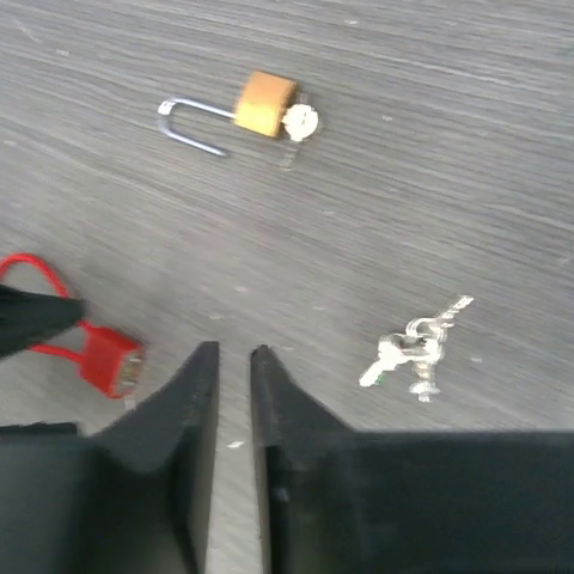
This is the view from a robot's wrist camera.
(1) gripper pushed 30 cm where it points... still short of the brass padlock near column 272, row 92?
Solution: no
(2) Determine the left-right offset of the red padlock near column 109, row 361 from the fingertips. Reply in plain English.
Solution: 7.4 cm left, more or less.
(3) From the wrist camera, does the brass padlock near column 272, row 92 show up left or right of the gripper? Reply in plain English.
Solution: Right, that's it.
